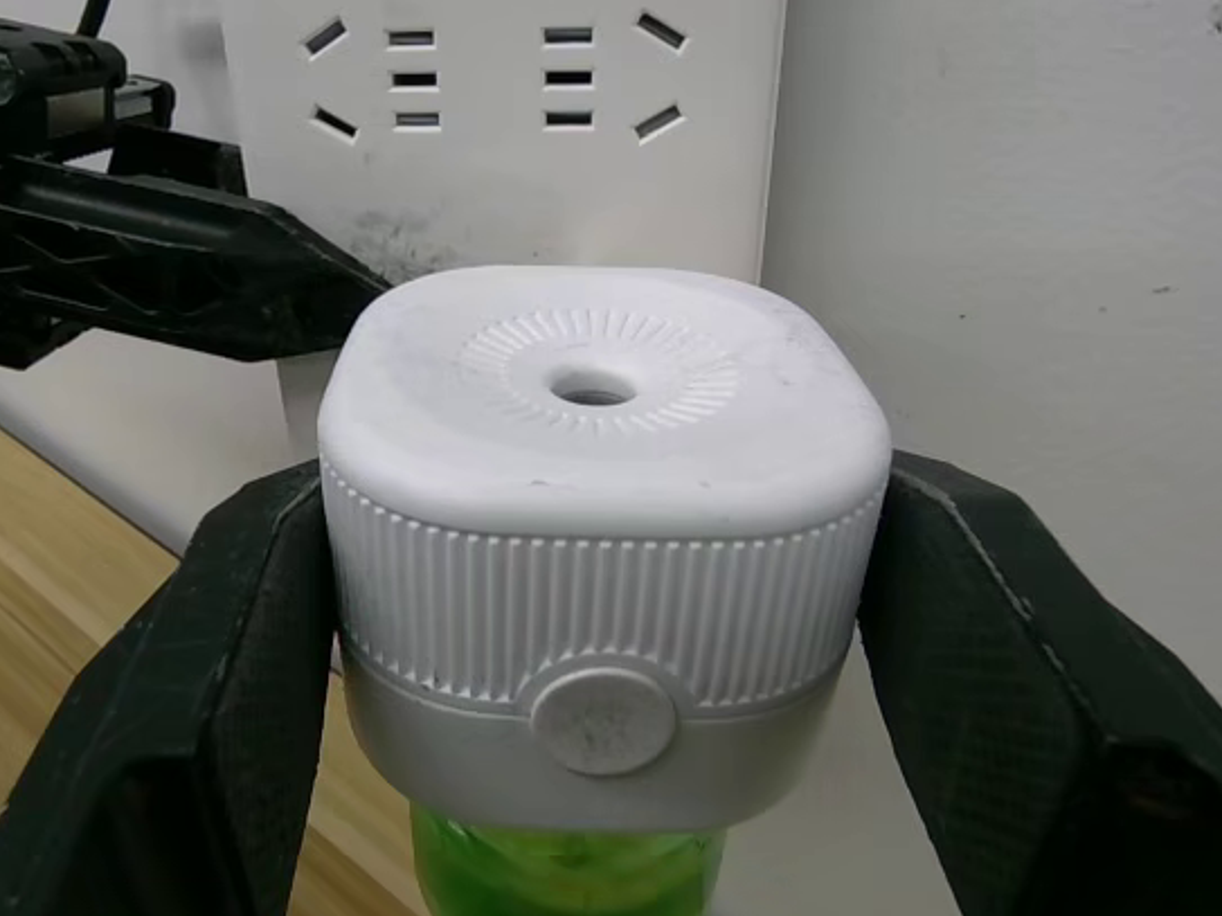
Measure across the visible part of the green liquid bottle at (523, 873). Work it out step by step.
True size ≈ 3.8 cm
Edges: (414, 864), (710, 890)
Size in pixels = √((710 − 414)² + (890 − 864)²) = 297 px
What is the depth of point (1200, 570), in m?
0.154
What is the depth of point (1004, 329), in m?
0.155
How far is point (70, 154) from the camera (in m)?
0.163
